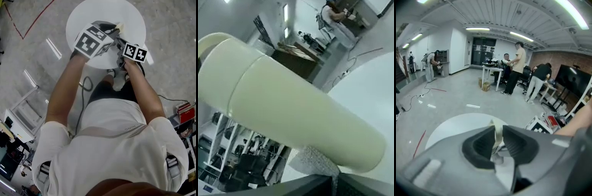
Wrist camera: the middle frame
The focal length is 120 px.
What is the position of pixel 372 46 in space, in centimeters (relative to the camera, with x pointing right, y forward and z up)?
(132.8, 186.3, 101.5)

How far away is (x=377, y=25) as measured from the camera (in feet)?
7.211

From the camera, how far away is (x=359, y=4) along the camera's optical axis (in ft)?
7.674

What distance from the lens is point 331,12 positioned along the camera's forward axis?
2.432 metres

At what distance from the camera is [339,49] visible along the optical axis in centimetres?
330.3

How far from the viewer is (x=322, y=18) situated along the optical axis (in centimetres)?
259.6

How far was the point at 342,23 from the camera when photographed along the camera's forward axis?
3240 mm

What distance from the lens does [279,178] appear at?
2.454 m

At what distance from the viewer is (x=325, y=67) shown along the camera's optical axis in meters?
3.448

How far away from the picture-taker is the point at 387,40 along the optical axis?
4.812ft

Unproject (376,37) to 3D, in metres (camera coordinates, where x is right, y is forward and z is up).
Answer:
(1.476, 1.951, 1.278)
